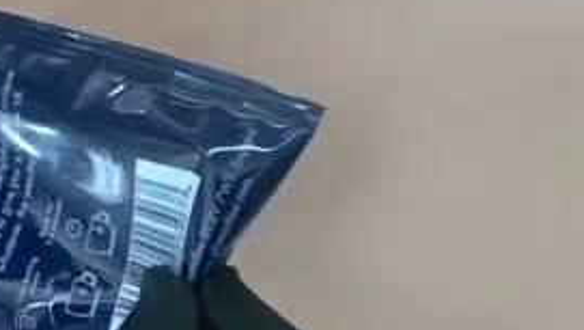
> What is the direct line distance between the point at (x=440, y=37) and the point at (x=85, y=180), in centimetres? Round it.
7 cm or so.
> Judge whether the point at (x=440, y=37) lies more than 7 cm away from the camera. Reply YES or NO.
YES.
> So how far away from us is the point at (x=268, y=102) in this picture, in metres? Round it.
About 0.10 m.
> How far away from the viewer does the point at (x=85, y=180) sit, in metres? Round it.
Somewhere near 0.10 m.
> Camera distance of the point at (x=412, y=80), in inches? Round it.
Estimated at 5 in.
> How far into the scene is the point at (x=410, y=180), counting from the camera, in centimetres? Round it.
It's roughly 13 cm from the lens.
